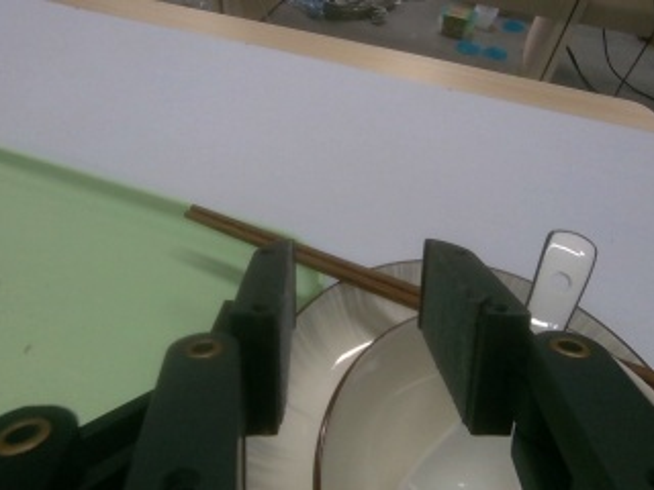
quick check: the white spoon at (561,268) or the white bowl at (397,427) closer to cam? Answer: white spoon
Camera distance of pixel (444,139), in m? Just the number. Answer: 0.338
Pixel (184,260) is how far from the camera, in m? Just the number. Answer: 0.245
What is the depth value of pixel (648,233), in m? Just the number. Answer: 0.286
